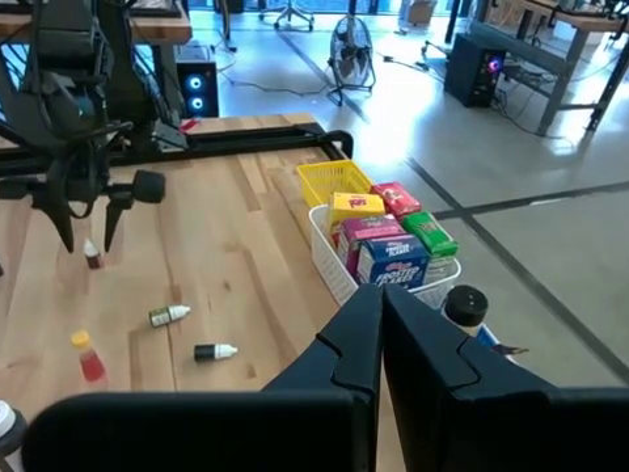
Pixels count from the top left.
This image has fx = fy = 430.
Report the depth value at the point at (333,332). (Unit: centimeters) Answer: ~7.7 cm.
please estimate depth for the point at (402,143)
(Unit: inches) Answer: ~111.7 in.
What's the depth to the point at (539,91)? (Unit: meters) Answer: ~3.109 m.
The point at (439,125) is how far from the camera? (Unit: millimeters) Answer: ~3125 mm.
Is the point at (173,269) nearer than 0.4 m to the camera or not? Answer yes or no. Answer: No.
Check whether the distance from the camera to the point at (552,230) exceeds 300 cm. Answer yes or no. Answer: No.
